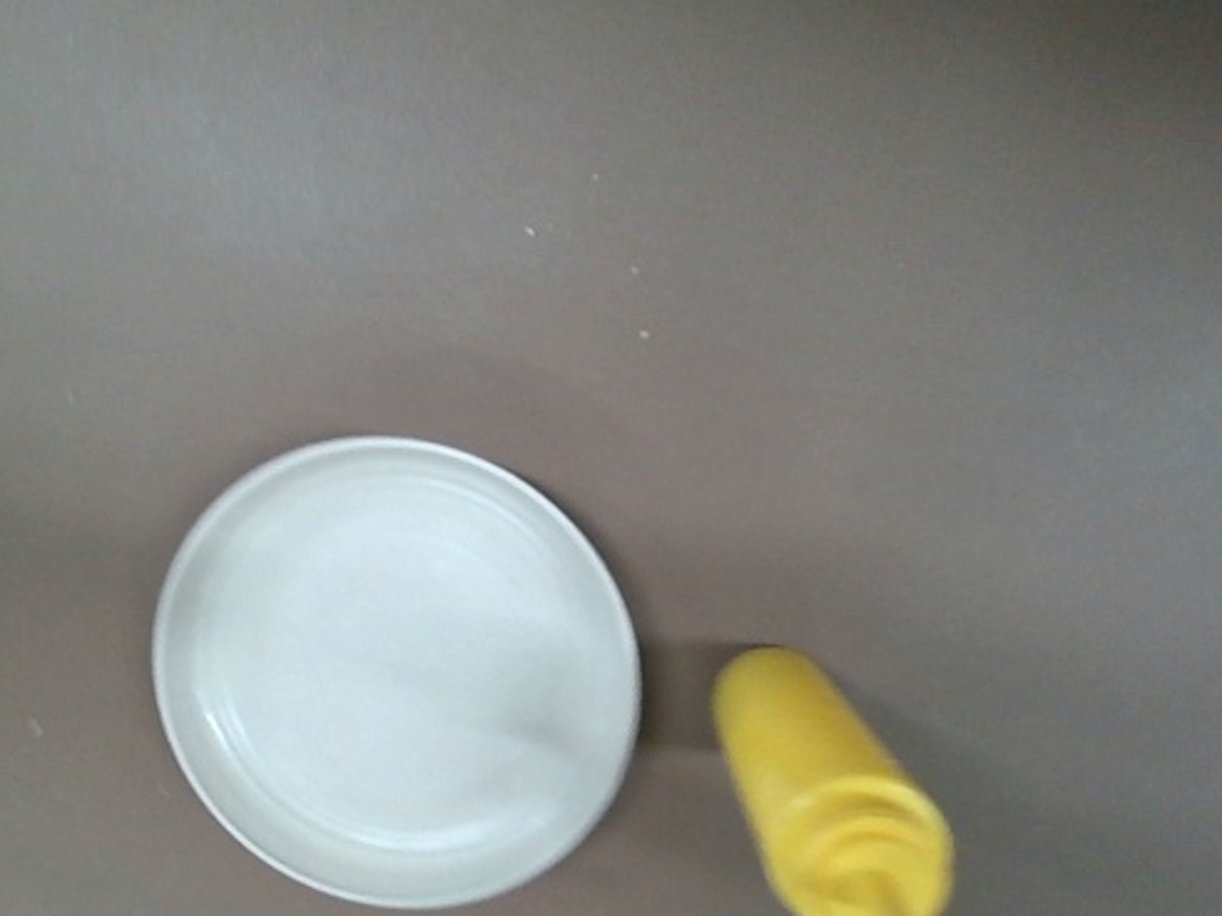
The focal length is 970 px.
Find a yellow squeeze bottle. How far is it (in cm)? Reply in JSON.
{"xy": [854, 842], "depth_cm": 25.3}
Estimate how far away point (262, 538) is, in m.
0.39
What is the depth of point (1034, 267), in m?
0.35
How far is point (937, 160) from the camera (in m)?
0.34
